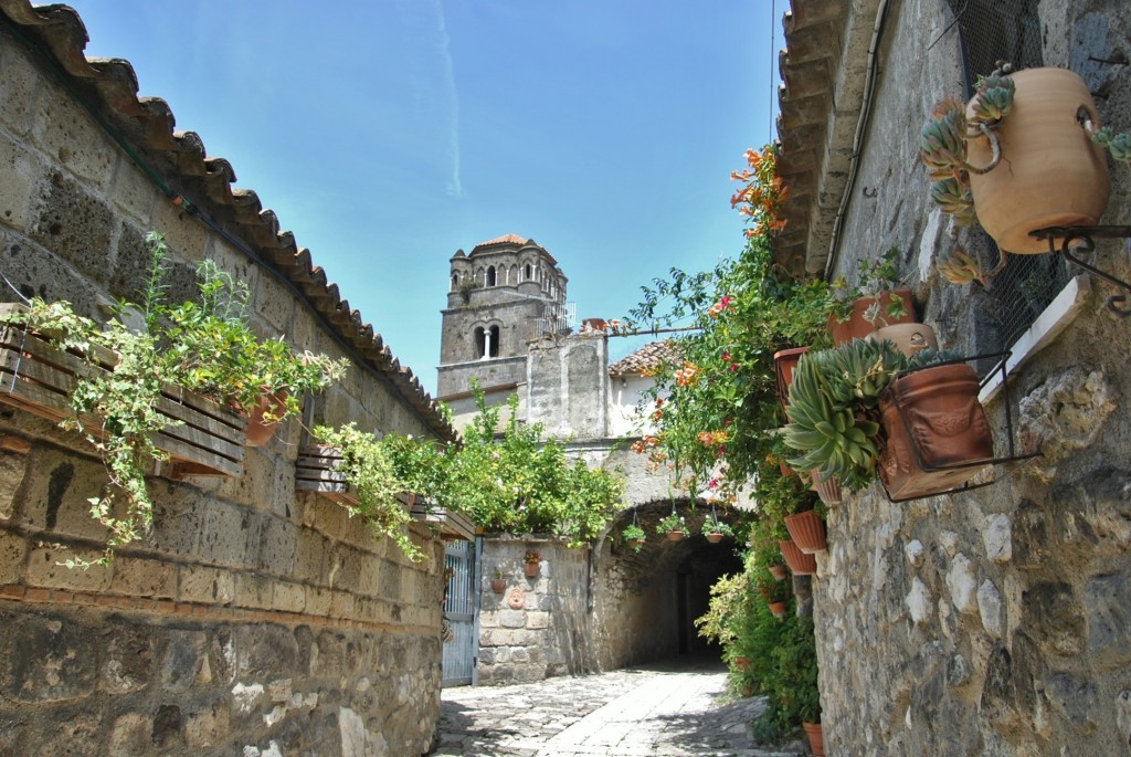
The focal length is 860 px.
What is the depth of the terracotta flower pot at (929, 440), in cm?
191.7
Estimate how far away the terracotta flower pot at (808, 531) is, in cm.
499.6
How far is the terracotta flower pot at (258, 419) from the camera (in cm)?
348.0
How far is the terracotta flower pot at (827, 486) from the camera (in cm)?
396.3
